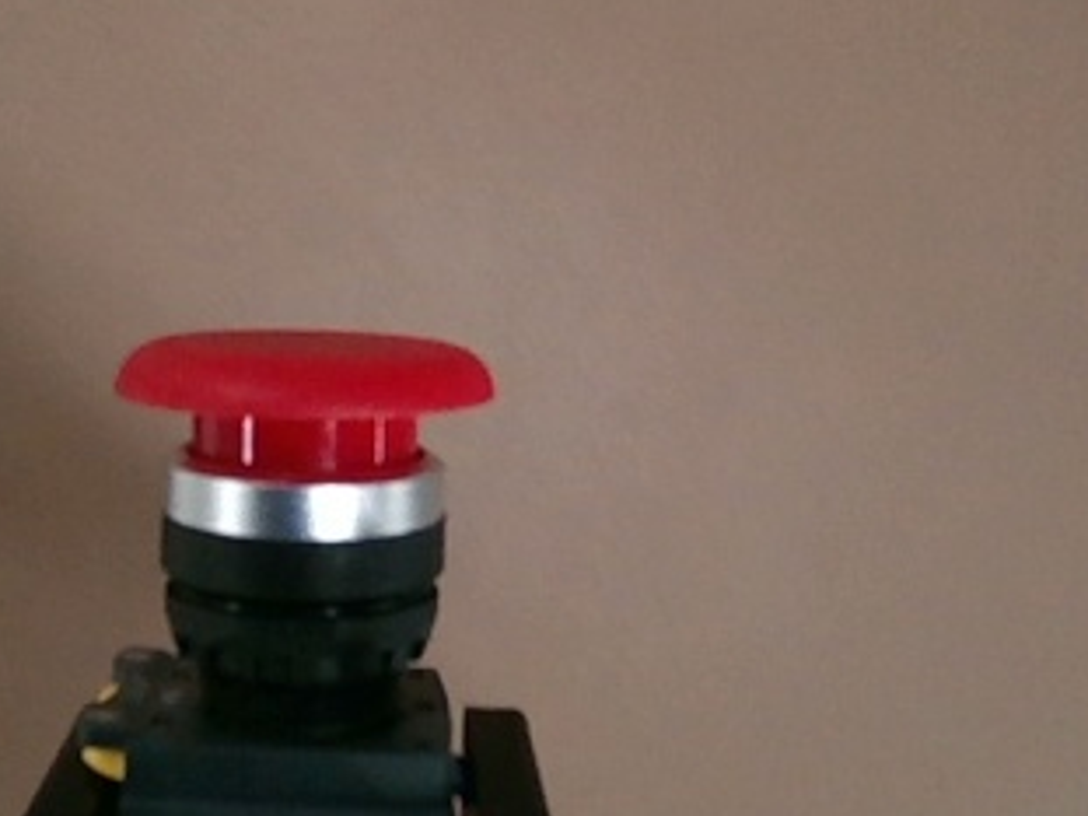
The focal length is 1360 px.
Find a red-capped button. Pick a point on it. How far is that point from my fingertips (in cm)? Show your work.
Where the fingertips would meet: at (311, 789), depth ≈ 16.4 cm
Red-capped button: at (288, 404), depth ≈ 13.5 cm
Forward = object depth - fingertip depth = 13.5 - 16.4 = -2.9 cm
Right of the fingertips ≈ 0.0 cm
Down from the fingertips ≈ -4.9 cm
Total distance = sqrt(forward^2 + right^2 + down^2) = sqrt((-2.9)^2 + 0.0^2 + (-4.9)^2) = 5.7 cm
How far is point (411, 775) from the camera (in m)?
0.13
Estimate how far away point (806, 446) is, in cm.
42.6
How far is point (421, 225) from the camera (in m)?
0.42
